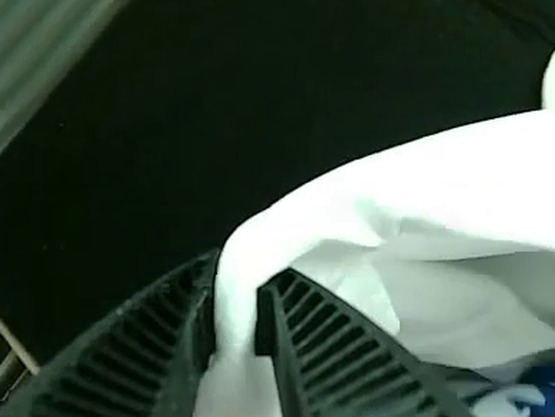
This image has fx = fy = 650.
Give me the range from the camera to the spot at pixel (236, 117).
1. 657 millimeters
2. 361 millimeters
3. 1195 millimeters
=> 2.
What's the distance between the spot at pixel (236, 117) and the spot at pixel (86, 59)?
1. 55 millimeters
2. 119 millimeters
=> 2.
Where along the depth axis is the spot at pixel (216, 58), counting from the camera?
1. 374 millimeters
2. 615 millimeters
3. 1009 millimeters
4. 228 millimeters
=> 1.
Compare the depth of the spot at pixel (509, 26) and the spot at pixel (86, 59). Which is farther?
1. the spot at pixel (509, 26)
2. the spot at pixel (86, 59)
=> 2.
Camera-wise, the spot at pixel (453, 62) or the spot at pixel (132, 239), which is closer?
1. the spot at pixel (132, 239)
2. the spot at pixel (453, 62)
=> 2.
